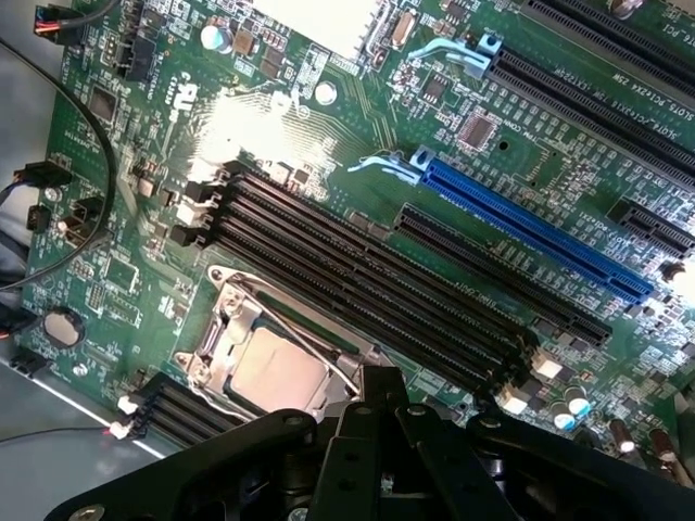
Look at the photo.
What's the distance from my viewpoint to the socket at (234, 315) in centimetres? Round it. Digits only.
20

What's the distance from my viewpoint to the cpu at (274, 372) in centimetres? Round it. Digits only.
20

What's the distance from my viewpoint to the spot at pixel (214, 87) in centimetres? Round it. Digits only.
17

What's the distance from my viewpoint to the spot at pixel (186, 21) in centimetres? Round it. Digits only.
16

